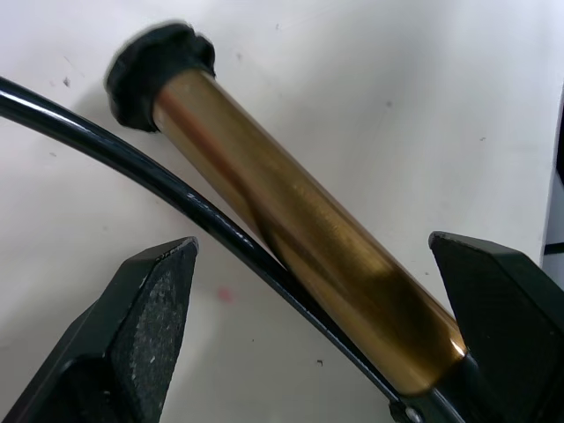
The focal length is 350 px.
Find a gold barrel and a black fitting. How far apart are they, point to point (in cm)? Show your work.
Gold barrel: at (397, 323), depth ≈ 9.4 cm
Black fitting: at (171, 48), depth ≈ 12.4 cm
Offset in the image plane ≈ 11.4 cm
Depth offset = 12.4 - 9.4 = 3.0 cm
Total distance = √(offset in the image plane² + depth offset²) = √(11.4² + 3.0²) = 11.8 cm
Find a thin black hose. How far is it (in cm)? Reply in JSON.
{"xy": [22, 106], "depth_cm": 8.2}
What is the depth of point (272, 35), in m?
0.20
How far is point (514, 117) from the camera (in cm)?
21.6
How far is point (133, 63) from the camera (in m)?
0.12
